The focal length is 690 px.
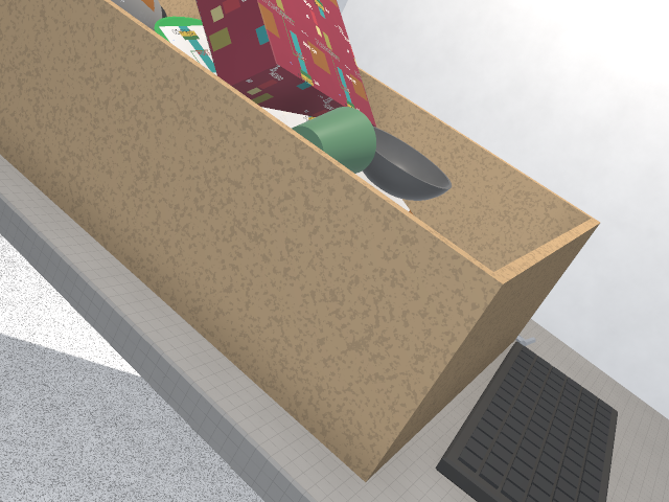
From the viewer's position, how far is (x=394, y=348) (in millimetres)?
444

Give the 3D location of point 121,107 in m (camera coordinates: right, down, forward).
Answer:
(-0.164, -0.111, 0.530)

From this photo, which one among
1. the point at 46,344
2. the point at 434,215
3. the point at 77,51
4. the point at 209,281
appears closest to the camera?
the point at 209,281

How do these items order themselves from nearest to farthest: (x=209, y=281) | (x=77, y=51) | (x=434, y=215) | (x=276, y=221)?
(x=276, y=221), (x=209, y=281), (x=77, y=51), (x=434, y=215)

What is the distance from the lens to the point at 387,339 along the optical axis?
17.54 inches

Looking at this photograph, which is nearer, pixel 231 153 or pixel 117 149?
pixel 231 153

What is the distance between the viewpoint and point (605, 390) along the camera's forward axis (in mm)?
820

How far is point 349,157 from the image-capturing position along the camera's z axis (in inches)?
24.59

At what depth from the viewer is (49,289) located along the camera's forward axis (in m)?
1.818

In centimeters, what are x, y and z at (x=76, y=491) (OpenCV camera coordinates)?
(-49.9, 46.5, 133.5)

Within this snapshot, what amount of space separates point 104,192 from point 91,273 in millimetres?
70

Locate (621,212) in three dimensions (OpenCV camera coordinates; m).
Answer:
(0.468, -0.062, 1.124)

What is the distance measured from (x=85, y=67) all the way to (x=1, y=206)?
0.130 m

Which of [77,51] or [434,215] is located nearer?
[77,51]

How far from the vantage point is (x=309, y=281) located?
0.468 m

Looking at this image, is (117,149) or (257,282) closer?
(257,282)

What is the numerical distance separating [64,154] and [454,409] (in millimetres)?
397

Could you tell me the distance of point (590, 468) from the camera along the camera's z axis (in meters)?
0.601

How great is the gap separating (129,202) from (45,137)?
0.105 m

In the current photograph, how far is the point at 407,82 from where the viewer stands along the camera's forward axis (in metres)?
1.286

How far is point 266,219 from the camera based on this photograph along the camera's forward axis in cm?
47.9

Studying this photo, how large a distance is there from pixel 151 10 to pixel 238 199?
0.351 meters

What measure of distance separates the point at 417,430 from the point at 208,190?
243mm
